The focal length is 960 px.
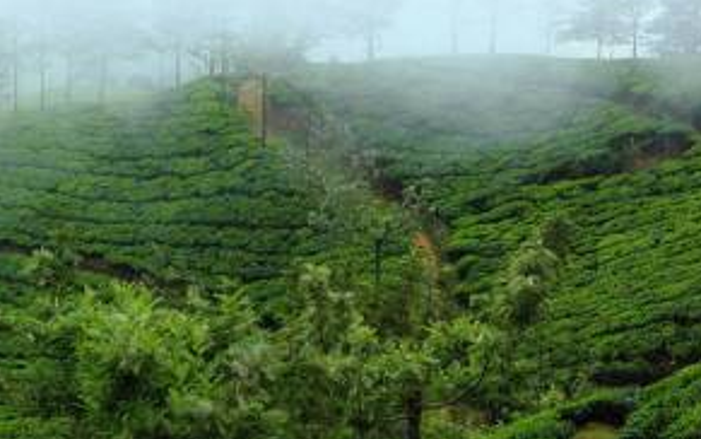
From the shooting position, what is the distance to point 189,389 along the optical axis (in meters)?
12.9

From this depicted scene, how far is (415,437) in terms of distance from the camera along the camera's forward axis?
19.6 meters

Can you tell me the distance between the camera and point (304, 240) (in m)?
65.4

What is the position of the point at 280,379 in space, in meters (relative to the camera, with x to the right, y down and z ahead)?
(-1.09, 2.49, 14.68)

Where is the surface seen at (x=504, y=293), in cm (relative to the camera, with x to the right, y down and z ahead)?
(323, 158, 2064)

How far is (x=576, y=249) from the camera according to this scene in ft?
183

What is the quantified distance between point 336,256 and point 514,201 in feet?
42.8

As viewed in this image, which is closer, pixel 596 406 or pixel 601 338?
pixel 596 406

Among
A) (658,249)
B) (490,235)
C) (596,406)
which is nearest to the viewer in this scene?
(596,406)

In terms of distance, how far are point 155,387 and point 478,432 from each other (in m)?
20.7

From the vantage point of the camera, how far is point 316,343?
1903 centimetres

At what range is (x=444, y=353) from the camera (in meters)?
20.6

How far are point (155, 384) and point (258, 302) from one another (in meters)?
43.8

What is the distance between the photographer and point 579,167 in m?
68.8

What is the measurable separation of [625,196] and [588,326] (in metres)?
20.0

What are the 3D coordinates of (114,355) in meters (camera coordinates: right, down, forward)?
(-3.09, 1.78, 12.18)

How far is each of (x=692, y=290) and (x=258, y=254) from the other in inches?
1163

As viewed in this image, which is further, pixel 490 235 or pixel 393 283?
pixel 490 235

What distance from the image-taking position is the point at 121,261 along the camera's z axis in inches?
2508

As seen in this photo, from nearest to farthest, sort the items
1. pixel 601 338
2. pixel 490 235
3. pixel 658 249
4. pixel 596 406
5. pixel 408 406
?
1. pixel 408 406
2. pixel 596 406
3. pixel 601 338
4. pixel 658 249
5. pixel 490 235

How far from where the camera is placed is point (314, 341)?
1903 centimetres

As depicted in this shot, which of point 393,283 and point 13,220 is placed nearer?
point 393,283

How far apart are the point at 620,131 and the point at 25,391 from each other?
6448 centimetres
